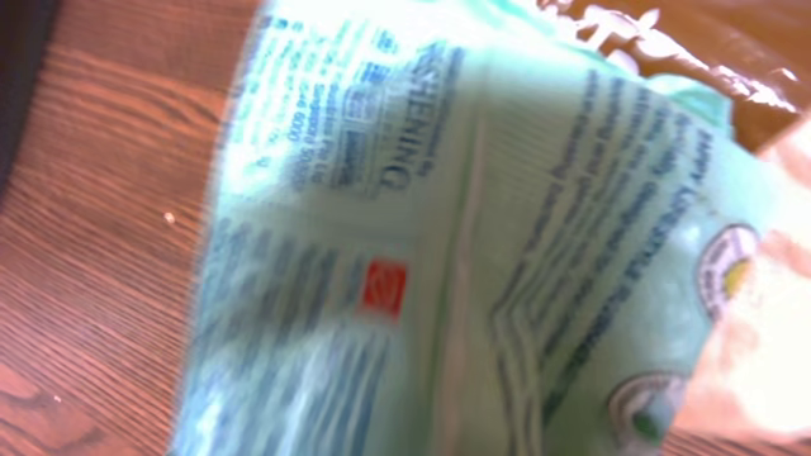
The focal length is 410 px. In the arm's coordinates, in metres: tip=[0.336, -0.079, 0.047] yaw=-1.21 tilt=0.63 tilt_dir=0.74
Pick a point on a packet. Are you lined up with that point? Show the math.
Packet: at (548, 153)
Where the gripper would land if lowered straight down: (443, 340)
Error right in the picture ≈ 0.038 m
Error up in the picture ≈ 0.067 m
Picture right, in the arm's axes = (cos(yaw), sin(yaw)) = (cos(-1.21), sin(-1.21)) = (0.353, -0.936)
Picture up, in the arm's axes = (-sin(yaw), cos(yaw)) = (0.936, 0.353)
Move = error right · picture right + error up · picture up = 0.038 · (0.353, -0.936) + 0.067 · (0.936, 0.353) = (0.076, -0.012) m
New position = tip + move = (0.336, -0.079) + (0.076, -0.012) = (0.412, -0.091) m
Distance to move = √(0.076² + (-0.012)²) = 0.077 m
Lined up (within 0.02 m)? 0.077 ≥ 0.02, so no
